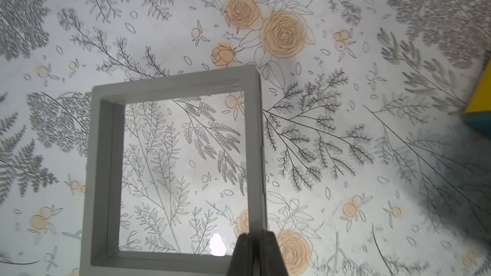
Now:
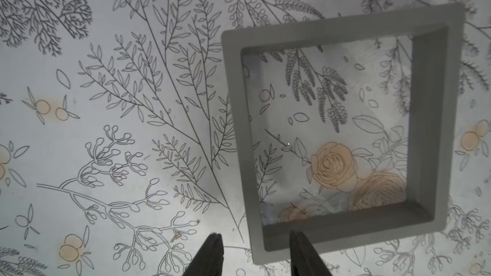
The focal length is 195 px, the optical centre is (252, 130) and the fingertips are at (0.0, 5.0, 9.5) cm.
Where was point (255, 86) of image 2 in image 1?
[199, 173]
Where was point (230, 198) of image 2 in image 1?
[181, 246]
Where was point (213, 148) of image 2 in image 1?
[172, 212]
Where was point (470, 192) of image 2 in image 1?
[358, 249]
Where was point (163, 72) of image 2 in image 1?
[144, 165]
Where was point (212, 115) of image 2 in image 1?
[172, 190]
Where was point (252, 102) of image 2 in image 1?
[197, 182]
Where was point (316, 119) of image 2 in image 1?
[238, 193]
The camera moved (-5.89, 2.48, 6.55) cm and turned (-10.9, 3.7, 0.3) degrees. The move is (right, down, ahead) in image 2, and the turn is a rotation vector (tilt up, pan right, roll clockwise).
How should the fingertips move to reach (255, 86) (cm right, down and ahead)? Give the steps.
In image 1: (199, 173)
Lens distortion: small
Corrected for the turn = (199, 173) rotated by (10.9, -3.7, -0.3) degrees = (187, 136)
Shift in x = 187 - 255 = -68 px
Pixels from centre = 187 - 252 = -65 px
Depth = (focal length * move right - pixels from centre * move ahead) / shift = (195 * (-5.89) - (-65) * 6.55) / (-68) = (-1148.55 - (-425.75)) / (-68) = -722.8 / (-68) = 10.6 cm
Right of the camera ≈ 0.2 cm
Down from the camera ≈ -2.2 cm
Offset = (right, down, depth) - fingertips = (0.2, -2.2, 10.6) - (0.0, 5.0, 9.5) = (0.2, -7.2, 1.1) cm
Between the fingers? no
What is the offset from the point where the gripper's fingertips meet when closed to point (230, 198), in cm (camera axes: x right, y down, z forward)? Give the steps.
In image 1: (181, 246)
Lens distortion: small
Corrected for the turn = (181, 246) rotated by (10.9, -3.7, -0.3) degrees = (174, 203)
Shift in x = 174 - 230 = -56 px
Pixels from centre = 174 - 252 = -78 px
Depth = (focal length * move right - pixels from centre * move ahead) / shift = (195 * (-5.89) - (-78) * 6.55) / (-56) = (-1148.55 - (-510.9)) / (-56) = -637.65 / (-56) = 11.4 cm
Right of the camera ≈ -1.3 cm
Down from the camera ≈ 3.7 cm
Offset = (right, down, depth) - fingertips = (-1.3, 3.7, 11.4) - (0.0, 5.0, 9.5) = (-1.3, -1.3, 1.9) cm
Between the fingers? no
